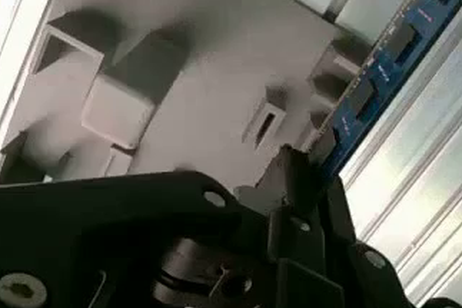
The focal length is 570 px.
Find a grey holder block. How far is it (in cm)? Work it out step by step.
Location: (129, 88)
Edge pixels: (102, 137), (161, 34)
Size in the image = √((161 − 102)² + (137 − 34)²) = 119 px
Physical size ≈ 7.9 cm
Distance from the camera = focal length × physical size ÷ size in the image = 570 × 7.9 ÷ 119 = 37.8 cm
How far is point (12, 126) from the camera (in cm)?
41.0
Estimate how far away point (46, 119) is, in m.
0.407
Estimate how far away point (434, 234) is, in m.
0.447
